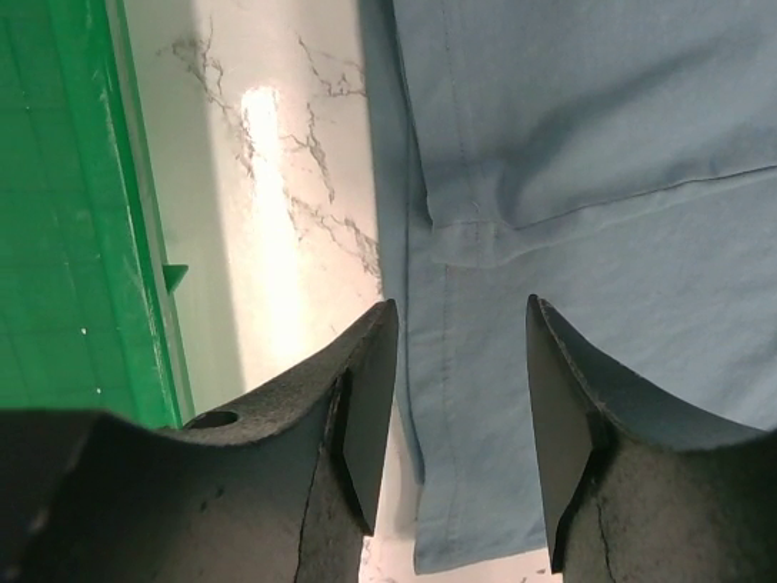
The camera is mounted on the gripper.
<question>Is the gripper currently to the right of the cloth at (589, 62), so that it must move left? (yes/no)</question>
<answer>no</answer>
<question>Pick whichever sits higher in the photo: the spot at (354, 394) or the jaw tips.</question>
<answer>the jaw tips</answer>
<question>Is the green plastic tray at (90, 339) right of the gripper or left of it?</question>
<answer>left</answer>
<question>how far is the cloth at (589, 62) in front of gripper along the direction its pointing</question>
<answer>11.1 cm</answer>
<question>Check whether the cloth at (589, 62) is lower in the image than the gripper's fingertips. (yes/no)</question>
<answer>no</answer>
